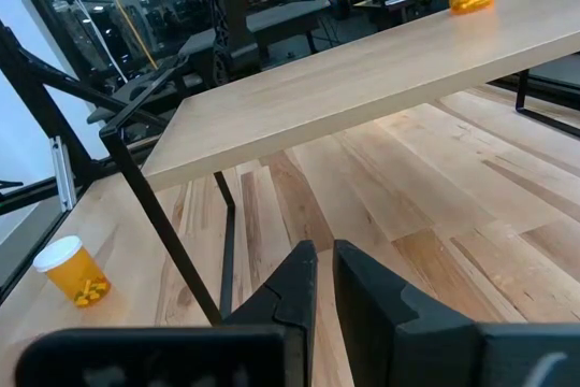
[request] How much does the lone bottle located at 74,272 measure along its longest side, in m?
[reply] Approximately 0.073 meters.
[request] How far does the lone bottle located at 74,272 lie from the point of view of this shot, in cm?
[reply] Roughly 34.0 centimeters.
